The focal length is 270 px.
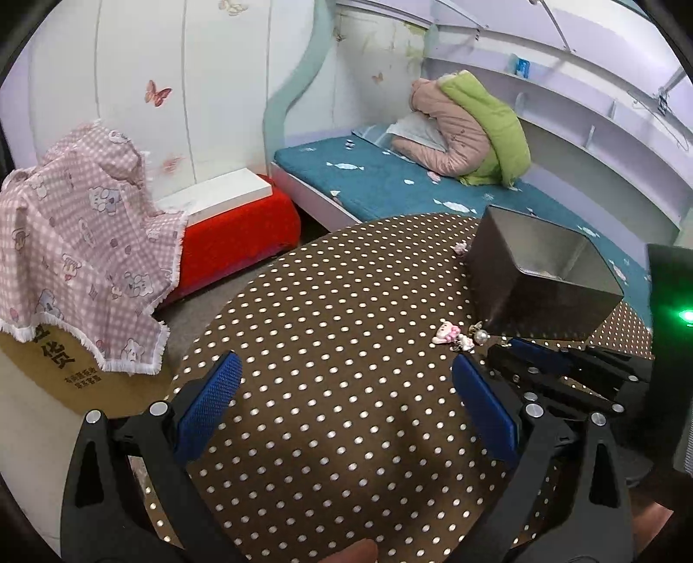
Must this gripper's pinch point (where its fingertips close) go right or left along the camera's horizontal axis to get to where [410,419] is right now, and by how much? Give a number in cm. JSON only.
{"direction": "right", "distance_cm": 4.0}

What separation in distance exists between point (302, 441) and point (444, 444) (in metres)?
0.09

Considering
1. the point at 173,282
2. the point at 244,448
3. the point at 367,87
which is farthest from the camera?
the point at 367,87

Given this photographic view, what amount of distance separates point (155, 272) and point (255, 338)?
0.82 metres

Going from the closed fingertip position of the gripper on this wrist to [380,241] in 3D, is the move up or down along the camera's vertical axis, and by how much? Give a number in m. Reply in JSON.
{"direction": "up", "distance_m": 0.073}

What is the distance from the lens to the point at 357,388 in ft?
0.52

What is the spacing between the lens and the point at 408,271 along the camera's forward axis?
239 millimetres

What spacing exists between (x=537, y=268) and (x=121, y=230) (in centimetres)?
98.2

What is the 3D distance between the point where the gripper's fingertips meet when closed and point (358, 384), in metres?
0.04

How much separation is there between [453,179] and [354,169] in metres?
0.46

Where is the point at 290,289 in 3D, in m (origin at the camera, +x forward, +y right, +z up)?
(0.215, -0.046, -0.009)

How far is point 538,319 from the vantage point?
169mm

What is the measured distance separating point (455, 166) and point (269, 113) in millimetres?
919

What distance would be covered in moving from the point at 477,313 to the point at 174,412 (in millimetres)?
218

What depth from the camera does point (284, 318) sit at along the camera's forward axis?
195 mm

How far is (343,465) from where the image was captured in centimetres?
12.3

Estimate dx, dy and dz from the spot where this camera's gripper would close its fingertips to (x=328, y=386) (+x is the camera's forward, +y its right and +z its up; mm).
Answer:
(28, -11, -33)

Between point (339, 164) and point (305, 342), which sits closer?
point (305, 342)

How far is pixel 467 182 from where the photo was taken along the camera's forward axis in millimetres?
1091

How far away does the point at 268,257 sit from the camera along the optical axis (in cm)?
127.8

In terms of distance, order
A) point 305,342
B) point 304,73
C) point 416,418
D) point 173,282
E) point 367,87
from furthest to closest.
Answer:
point 367,87, point 304,73, point 173,282, point 305,342, point 416,418

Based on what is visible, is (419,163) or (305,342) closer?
(305,342)

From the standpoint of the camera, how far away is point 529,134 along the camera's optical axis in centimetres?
111.0

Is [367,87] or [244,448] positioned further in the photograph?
[367,87]

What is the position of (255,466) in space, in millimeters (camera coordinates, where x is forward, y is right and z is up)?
(116, -52, -106)

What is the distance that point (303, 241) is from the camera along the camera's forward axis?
4.512ft

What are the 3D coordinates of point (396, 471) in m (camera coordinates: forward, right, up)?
(0.120, 0.029, -0.110)
